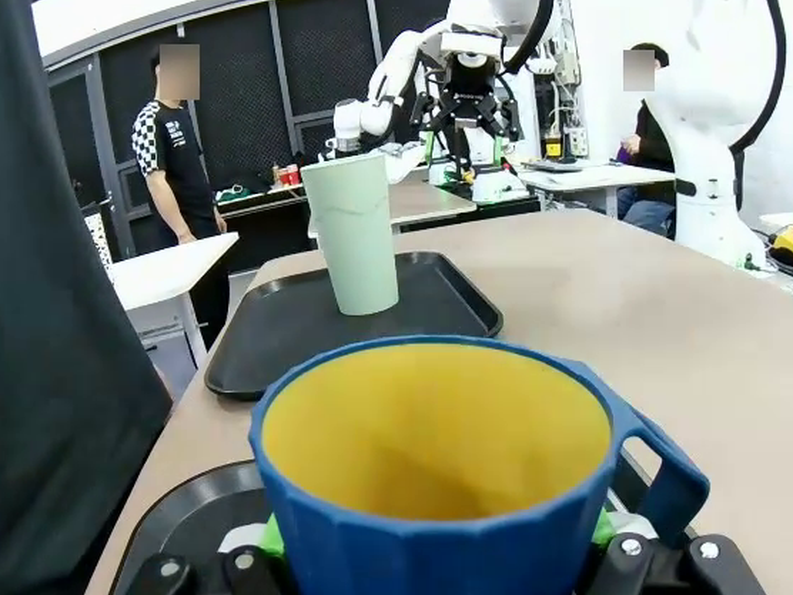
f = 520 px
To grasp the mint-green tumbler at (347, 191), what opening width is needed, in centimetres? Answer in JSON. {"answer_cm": 7.5}
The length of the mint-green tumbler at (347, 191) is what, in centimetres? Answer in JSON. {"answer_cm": 15.7}
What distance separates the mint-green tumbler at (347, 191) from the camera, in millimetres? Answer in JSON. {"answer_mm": 473}
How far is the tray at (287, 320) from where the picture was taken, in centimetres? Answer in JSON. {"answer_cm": 54.1}
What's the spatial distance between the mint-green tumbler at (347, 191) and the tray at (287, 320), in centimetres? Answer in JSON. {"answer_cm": 15.7}
